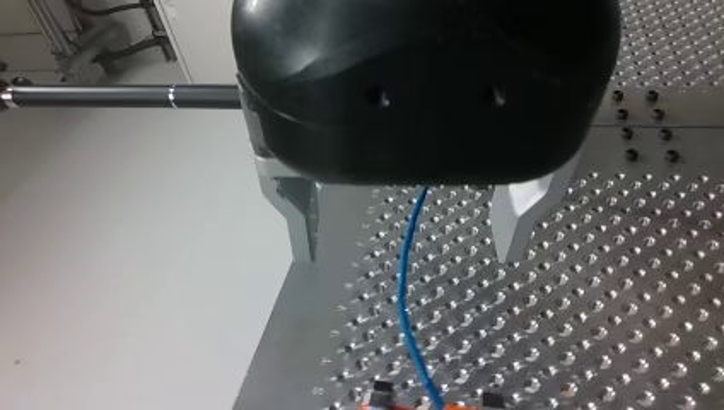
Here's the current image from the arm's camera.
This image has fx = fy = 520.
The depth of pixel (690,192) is 39.4cm.
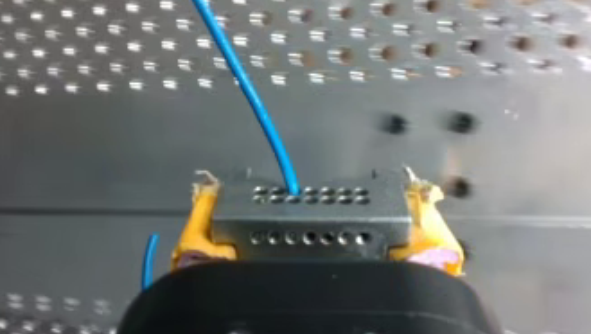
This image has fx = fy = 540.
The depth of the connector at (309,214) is 11.6cm.
